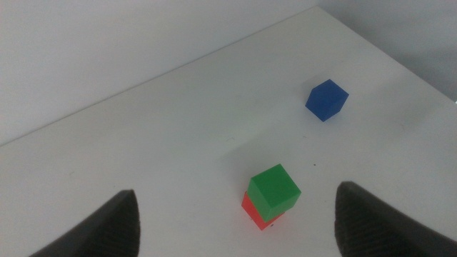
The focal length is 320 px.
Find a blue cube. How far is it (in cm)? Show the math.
Position in the image: (327, 98)
Endpoints: (314, 113), (338, 85)
Size in the image = sqrt((338 - 314)**2 + (113 - 85)**2) = 37 px
Actual size ~ 6.9 cm
Distance = focal length * actual size / size in the image = 320 * 6.9 / 37 = 59.7 cm
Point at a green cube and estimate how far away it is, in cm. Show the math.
Position in the image: (273, 191)
Endpoints: (261, 173), (285, 210)
Size in the image = sqrt((285 - 261)**2 + (210 - 173)**2) = 44 px
Actual size ~ 6.1 cm
Distance = focal length * actual size / size in the image = 320 * 6.1 / 44 = 44.4 cm
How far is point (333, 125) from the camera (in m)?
0.635
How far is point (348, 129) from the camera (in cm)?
63.0
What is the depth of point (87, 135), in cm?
59.3
